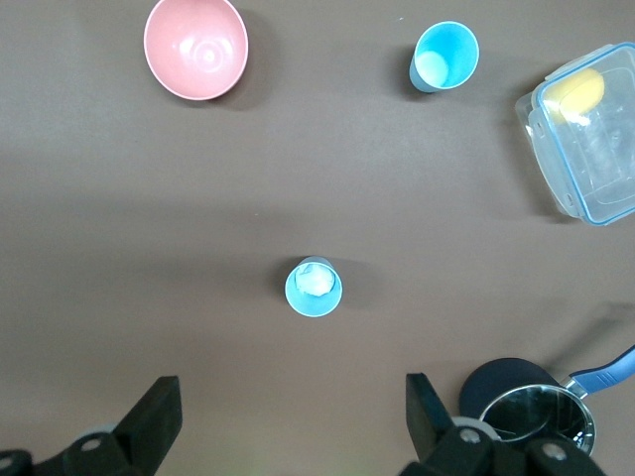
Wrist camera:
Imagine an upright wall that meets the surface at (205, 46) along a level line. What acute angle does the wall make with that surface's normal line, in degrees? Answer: 7
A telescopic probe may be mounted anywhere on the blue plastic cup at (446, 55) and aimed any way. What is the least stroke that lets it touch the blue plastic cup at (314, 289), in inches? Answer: 10.3
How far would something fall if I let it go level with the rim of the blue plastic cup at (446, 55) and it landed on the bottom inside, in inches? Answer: 2.6
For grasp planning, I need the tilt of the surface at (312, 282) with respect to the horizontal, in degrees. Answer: 8
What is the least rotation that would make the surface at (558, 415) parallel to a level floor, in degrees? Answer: 34
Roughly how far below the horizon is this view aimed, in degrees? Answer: 79
